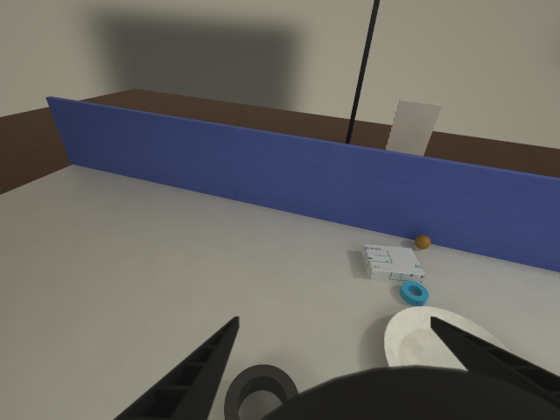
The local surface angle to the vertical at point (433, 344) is 90°.
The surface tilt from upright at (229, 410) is 90°.
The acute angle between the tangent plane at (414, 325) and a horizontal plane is 37°.
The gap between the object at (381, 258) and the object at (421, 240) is 5cm.
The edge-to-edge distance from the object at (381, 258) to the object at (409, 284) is 1cm.
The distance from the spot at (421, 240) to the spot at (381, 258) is 16cm.
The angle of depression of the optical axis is 33°.
